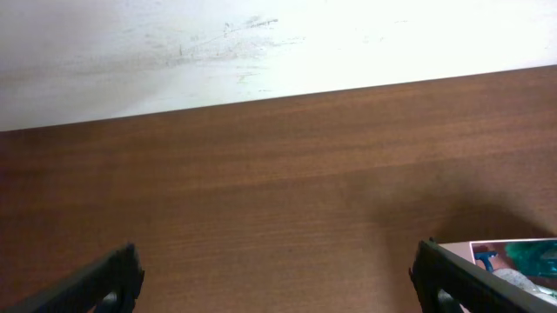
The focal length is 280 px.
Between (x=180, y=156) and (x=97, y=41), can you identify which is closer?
(x=97, y=41)

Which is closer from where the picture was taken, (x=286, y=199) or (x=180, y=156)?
(x=286, y=199)

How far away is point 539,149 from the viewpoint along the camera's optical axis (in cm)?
45.0

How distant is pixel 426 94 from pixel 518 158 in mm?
174

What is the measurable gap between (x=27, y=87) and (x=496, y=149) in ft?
2.371

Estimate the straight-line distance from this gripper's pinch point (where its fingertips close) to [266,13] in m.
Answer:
0.316

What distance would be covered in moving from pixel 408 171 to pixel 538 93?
282 millimetres

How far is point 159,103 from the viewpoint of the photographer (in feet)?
1.574

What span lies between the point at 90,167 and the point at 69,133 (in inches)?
3.30

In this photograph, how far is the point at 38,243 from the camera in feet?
1.415

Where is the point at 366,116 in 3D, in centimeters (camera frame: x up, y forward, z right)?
(6.9, 48.3, 14.9)

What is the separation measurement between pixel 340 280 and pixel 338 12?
1.165 feet

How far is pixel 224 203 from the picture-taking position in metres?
0.441

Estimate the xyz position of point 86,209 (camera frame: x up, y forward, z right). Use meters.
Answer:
(-0.083, 0.447, -0.308)

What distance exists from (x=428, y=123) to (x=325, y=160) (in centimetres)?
18.9

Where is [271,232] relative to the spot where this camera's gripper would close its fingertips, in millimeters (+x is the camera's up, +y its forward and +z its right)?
(-79, 327, -10)

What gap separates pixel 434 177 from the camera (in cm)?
44.0

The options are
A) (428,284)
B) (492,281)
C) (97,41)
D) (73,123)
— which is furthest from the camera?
(73,123)

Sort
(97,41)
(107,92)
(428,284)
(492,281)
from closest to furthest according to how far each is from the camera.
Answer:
(492,281)
(428,284)
(97,41)
(107,92)

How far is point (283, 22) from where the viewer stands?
0.350 m

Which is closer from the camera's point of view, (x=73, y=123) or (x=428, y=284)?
(x=428, y=284)

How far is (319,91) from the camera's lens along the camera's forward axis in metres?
0.504

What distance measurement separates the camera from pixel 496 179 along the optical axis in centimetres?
43.5

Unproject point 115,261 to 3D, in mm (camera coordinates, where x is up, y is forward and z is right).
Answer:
(-30, 82, -48)

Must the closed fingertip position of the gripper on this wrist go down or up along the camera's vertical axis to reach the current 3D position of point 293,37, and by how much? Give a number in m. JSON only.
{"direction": "up", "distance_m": 0.194}

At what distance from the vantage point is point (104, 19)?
31.7cm

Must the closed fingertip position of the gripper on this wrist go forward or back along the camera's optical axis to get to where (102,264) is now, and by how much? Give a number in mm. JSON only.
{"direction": "back", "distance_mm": 19}
